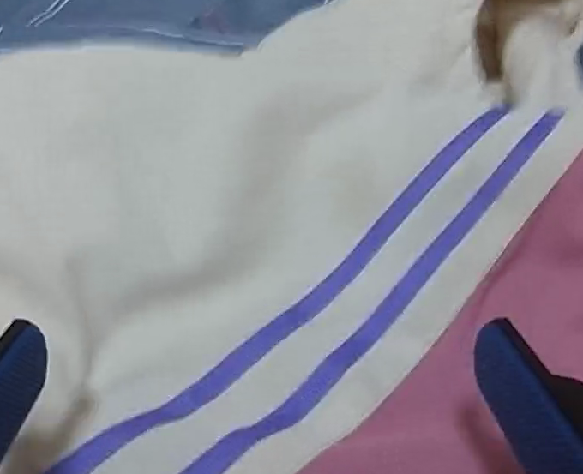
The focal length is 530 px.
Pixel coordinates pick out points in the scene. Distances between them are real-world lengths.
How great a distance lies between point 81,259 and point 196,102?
0.07 m

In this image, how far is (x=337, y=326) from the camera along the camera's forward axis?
164 mm

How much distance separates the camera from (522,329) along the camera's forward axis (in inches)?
6.44

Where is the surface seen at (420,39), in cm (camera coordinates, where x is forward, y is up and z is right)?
(26.8, 10.6, 7.2)

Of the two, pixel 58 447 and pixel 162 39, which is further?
pixel 162 39

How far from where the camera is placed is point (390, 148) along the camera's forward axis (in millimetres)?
190

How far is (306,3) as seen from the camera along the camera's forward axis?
0.49m

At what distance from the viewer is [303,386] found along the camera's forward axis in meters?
0.15

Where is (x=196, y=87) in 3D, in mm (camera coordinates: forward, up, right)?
(199, 58, -37)

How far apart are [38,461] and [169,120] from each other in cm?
13.0

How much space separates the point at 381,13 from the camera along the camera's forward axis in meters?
0.28

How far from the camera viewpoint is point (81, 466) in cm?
12.9

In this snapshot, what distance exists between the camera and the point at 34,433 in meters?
0.13

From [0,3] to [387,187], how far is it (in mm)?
601

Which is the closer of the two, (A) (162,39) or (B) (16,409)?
(B) (16,409)

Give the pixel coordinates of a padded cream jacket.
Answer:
(171,176)

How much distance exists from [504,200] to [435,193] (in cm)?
2.6

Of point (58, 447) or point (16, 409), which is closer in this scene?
point (16, 409)
